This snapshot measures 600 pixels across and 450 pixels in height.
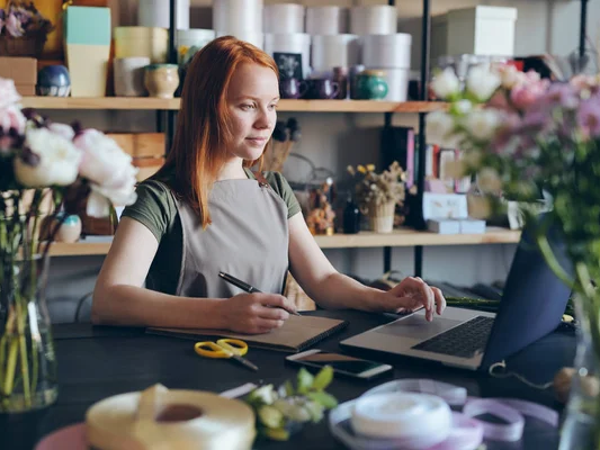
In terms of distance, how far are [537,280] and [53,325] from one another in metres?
0.83

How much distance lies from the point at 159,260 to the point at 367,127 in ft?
5.54

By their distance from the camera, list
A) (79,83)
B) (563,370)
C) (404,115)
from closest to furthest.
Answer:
(563,370), (79,83), (404,115)

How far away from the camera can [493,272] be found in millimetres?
3593

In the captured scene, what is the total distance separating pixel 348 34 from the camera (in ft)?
10.1

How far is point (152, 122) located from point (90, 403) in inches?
83.9

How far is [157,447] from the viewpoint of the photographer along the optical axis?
797mm

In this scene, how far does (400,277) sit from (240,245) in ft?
5.27

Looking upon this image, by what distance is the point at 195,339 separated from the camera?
140cm

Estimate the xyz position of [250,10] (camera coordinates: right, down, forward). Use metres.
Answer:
(-0.17, -0.73, 2.82)

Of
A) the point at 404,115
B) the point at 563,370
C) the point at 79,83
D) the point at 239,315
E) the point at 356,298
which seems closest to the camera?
the point at 563,370

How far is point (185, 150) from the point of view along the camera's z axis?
1.83m

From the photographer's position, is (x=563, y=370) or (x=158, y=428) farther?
(x=563, y=370)

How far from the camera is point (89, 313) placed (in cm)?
311

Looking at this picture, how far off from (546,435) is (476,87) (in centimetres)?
45

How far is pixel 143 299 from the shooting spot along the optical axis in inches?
58.7

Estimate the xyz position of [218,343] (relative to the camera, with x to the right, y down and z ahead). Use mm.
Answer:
(-129, 189, 1329)

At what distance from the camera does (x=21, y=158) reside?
93 centimetres

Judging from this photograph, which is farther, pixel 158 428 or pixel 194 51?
pixel 194 51

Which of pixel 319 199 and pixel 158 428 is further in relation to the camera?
pixel 319 199

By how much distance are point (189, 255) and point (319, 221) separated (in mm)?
1215

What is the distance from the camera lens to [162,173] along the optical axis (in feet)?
6.01

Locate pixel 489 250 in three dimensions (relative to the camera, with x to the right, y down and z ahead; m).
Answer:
(0.81, 0.11, 3.57)
